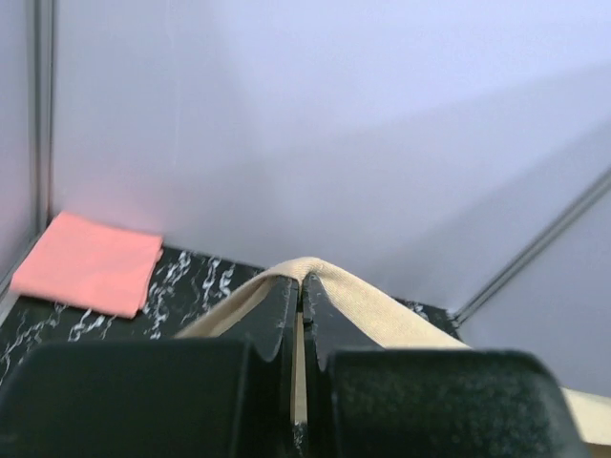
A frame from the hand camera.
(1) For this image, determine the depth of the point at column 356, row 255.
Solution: Estimated at 999 mm.
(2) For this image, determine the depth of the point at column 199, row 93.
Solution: Estimated at 674 mm.
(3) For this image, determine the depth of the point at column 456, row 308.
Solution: Estimated at 1213 mm.
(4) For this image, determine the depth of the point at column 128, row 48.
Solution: Estimated at 613 mm.
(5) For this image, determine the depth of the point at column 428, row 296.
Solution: Estimated at 1149 mm.
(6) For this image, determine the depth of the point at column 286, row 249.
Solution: Estimated at 959 mm.
